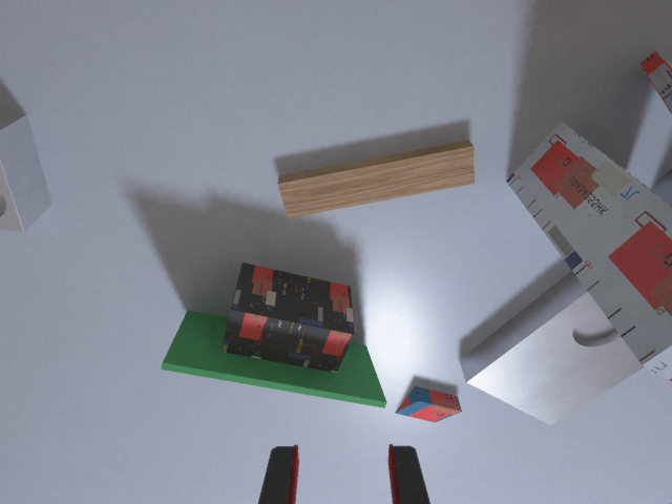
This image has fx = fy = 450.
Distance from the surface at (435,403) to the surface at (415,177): 258 mm
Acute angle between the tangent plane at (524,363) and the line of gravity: 90°
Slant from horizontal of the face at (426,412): 21°
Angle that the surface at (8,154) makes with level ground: 90°
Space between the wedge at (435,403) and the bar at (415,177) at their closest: 234 mm
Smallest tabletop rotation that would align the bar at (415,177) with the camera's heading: 81°
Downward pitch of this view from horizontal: 55°
